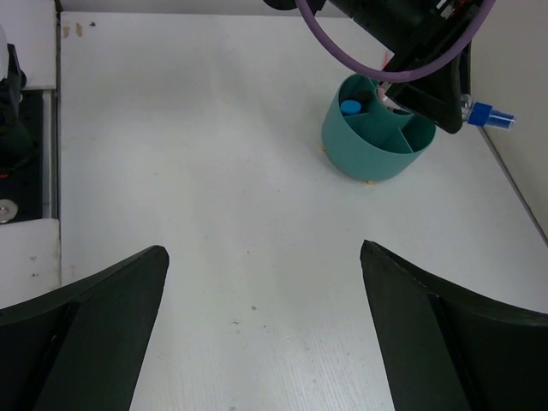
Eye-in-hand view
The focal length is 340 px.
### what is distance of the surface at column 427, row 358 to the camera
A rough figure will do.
86 mm

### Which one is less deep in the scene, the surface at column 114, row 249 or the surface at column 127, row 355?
the surface at column 127, row 355

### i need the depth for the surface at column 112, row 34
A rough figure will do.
551 mm

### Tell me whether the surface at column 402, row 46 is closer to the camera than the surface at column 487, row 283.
yes

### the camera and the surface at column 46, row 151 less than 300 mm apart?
no

